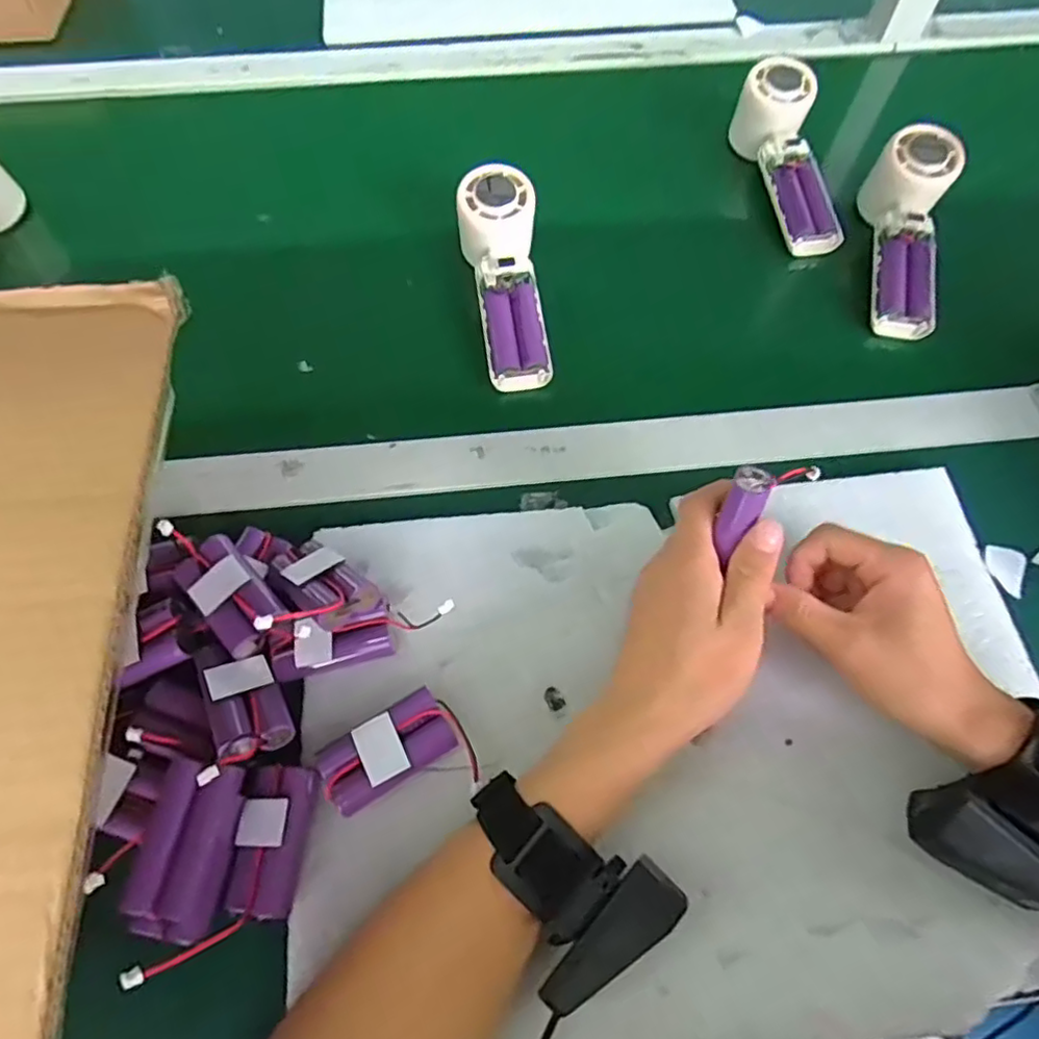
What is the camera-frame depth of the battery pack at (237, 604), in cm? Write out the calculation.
Edges: (199, 548), (263, 642)
Physical size across the line of sight ≈ 6.3 cm
Size in the image = √((263 − 199)² + (642 − 548)²) = 114 px
Focal length ≈ 640 px
Depth = focal length × physical size / size in the image = 640 × 6.3 / 114 = 35.4 cm
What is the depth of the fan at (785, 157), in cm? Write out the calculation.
Edges: (764, 59), (798, 258)
Physical size across the line of sight ≈ 16.5 cm
Size in the image = √((798 − 764)² + (258 − 59)²) = 202 px
Depth = focal length × physical size / size in the image = 640 × 16.5 / 202 = 52.3 cm
